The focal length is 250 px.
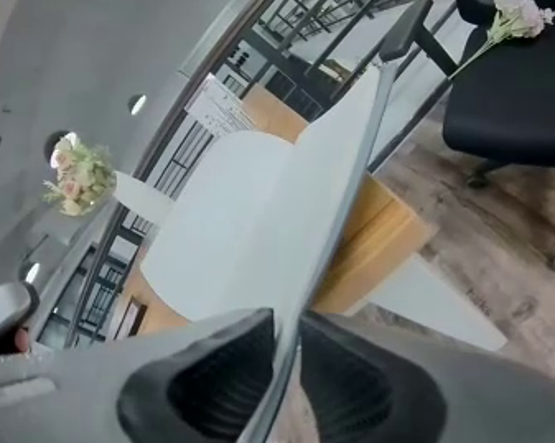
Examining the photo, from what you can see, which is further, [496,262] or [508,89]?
[496,262]

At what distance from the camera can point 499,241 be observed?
0.623 meters

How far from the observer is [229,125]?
44.3cm

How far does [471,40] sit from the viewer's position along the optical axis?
1.520 ft

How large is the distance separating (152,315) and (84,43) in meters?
4.634

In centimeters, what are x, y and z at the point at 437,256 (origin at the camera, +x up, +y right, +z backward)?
(-13.6, 56.3, -79.6)

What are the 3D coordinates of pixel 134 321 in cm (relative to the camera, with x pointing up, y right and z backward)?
(-21.6, -29.6, -47.3)

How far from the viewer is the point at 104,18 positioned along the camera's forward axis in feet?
8.869

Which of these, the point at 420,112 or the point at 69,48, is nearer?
the point at 420,112

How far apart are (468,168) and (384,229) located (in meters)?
0.970

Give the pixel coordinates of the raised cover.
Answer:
(313, 201)

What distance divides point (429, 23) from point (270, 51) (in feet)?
3.230

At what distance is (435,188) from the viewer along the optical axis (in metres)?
0.902

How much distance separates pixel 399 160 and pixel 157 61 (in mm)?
5973

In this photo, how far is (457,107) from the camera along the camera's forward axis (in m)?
0.436

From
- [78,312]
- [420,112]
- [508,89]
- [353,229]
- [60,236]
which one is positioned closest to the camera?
[353,229]

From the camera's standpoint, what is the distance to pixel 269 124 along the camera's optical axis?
423 mm

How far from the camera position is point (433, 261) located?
80.1 centimetres
